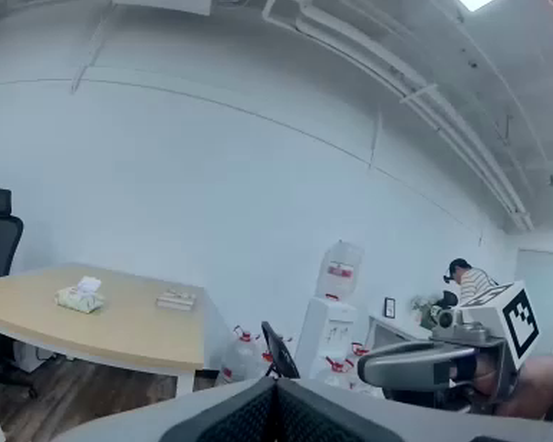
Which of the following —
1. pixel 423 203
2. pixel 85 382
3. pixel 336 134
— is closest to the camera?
pixel 85 382

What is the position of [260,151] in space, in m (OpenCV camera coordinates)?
(-0.121, -0.550, 1.721)

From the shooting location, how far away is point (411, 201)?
7.216 feet

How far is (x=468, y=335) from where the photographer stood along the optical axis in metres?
0.149

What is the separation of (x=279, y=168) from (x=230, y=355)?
59.04 inches

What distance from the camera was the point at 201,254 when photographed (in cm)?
149.6

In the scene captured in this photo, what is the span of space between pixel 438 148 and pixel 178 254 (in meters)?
3.202

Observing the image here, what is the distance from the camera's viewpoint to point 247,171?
166.9cm

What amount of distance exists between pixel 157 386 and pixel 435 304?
9.483 feet

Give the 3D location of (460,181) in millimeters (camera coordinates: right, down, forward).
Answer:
(2558, -676, 2596)

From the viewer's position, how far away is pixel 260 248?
1.635 meters

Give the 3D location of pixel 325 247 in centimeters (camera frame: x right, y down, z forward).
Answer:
(41.4, 21.7, 180.6)

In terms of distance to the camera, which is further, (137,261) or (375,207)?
(375,207)

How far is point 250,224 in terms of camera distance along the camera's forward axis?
1.632 m

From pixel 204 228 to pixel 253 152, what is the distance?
0.695 metres

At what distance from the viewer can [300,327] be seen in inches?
65.67

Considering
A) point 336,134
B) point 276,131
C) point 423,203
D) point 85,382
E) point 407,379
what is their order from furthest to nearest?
point 423,203, point 336,134, point 276,131, point 85,382, point 407,379

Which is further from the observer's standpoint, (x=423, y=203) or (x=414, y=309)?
(x=423, y=203)

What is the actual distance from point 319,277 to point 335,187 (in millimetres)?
797

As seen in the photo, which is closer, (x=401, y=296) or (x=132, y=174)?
(x=132, y=174)

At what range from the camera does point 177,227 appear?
1.467 meters

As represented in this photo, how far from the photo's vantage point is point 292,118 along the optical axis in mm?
1840

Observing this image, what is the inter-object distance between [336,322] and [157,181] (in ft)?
5.475
